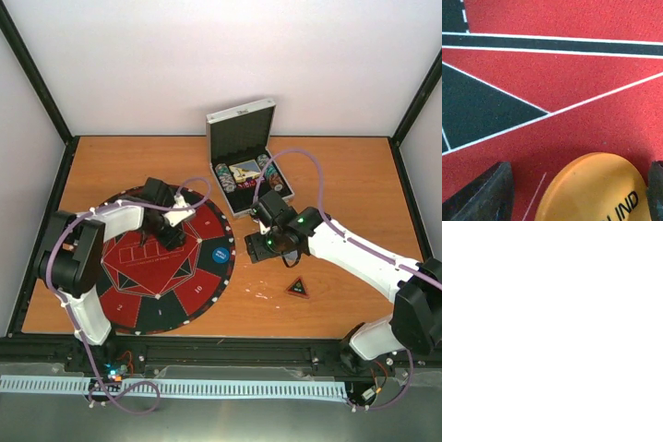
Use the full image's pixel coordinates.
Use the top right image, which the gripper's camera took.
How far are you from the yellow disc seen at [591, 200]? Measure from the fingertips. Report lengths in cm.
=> 1.0
